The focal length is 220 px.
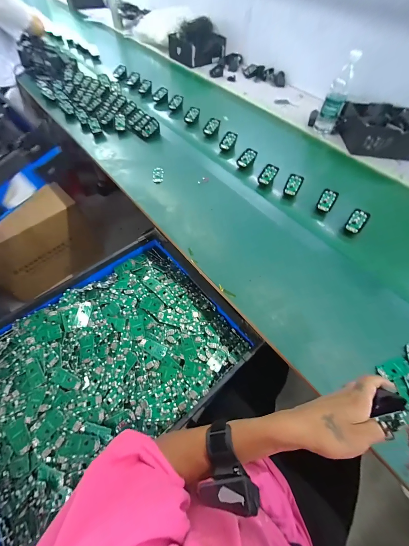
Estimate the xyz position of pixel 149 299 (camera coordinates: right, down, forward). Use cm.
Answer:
(-14.5, 7.1, 58.9)

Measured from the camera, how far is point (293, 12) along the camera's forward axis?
103.7 cm

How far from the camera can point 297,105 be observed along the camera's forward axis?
0.98 m

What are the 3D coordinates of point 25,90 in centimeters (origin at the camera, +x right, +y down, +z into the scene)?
(-84.0, -85.5, 104.8)

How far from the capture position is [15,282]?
3.550ft

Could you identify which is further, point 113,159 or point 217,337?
point 113,159

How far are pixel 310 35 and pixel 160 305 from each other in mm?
1479

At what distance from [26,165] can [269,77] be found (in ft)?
3.96

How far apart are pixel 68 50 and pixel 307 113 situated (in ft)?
4.78

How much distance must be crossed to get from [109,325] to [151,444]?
0.34m

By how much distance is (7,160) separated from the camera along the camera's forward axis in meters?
0.42

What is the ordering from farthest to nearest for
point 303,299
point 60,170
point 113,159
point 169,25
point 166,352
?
1. point 60,170
2. point 169,25
3. point 113,159
4. point 303,299
5. point 166,352

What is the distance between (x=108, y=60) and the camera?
1509 millimetres

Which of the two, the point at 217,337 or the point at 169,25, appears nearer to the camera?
the point at 217,337

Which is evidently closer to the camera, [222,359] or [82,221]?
[222,359]

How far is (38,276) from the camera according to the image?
1.14 meters

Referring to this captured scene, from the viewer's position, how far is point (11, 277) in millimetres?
1058

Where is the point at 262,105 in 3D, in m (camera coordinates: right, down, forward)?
(0.261, -0.757, 1.012)

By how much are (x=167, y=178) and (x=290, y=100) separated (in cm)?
76.9

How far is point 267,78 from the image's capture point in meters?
1.10

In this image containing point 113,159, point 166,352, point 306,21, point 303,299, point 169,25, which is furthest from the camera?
point 169,25

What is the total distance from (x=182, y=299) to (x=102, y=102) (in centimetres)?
87.0

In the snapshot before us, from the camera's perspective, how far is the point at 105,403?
0.47 m
